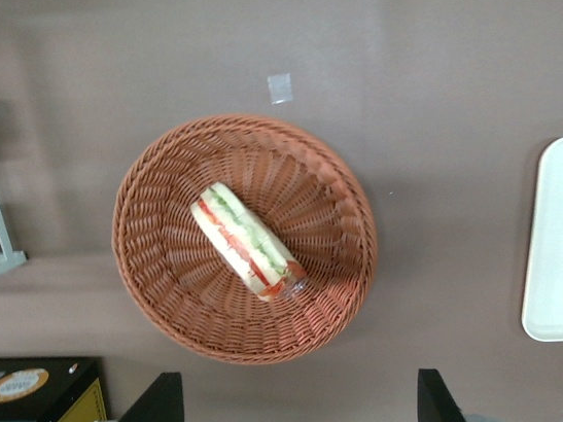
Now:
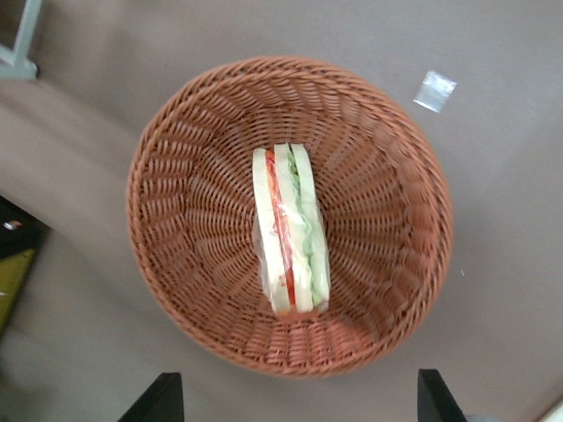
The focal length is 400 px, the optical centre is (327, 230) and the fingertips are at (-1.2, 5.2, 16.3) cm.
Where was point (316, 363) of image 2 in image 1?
[331, 323]
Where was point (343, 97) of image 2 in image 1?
[218, 133]
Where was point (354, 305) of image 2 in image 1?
[333, 266]
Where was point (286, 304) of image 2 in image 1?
[262, 286]
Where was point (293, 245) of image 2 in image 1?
[245, 247]
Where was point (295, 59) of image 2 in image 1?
[171, 131]
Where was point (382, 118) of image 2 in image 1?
[251, 129]
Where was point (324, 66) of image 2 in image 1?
[191, 123]
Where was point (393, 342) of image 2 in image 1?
[368, 270]
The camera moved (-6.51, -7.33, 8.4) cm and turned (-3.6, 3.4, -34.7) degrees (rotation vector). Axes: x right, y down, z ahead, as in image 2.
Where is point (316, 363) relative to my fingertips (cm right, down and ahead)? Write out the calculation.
Match in image 1: (331, 323)
Lens distortion: small
Without the rotation = (331, 323) rotated by (3.6, -3.4, 34.7) degrees = (263, 278)
Disparity in y = 278 − 363 = -85 px
Pixels from centre = 278 − 230 = 48 px
Depth = (focal length × move down − pixels from centre × move ahead) / disparity = (400 × (-7.33) − 48 × 8.4) / (-85) = (-2932 − 403.2) / (-85) = -3335.2 / (-85) = 39.2 cm
Right of the camera = (x − centre x) × depth / focal length = (316 − 327) × 39.2 / 400 = -1.1 cm
Down from the camera = (y − centre y) × depth / focal length = (363 − 230) × 39.2 / 400 = 13.0 cm
Offset = (right, down, depth) − fingertips = (-1.1, 13.0, 39.2) − (-1.2, 5.2, 16.3) = (0.1, 7.8, 22.9) cm
Between the fingers? no
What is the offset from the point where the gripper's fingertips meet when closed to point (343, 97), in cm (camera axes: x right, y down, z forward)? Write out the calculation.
Match in image 1: (218, 133)
Lens distortion: small
Without the rotation = (218, 133) rotated by (3.6, -3.4, 34.7) degrees = (276, 52)
Disparity in x = 276 − 343 = -67 px
Pixels from centre = 276 − 327 = -51 px
Depth = (focal length × move right − pixels from centre × move ahead) / disparity = (400 × (-6.51) − (-51) × 8.4) / (-67) = (-2604 − (-428.4)) / (-67) = -2175.6 / (-67) = 32.5 cm
Right of the camera = (x − centre x) × depth / focal length = (343 − 327) × 32.5 / 400 = 1.3 cm
Down from the camera = (y − centre y) × depth / focal length = (97 − 230) × 32.5 / 400 = -10.8 cm
Offset = (right, down, depth) − fingertips = (1.3, -10.8, 32.5) − (-1.2, 5.2, 16.3) = (2.5, -16.0, 16.2) cm
Between the fingers? no
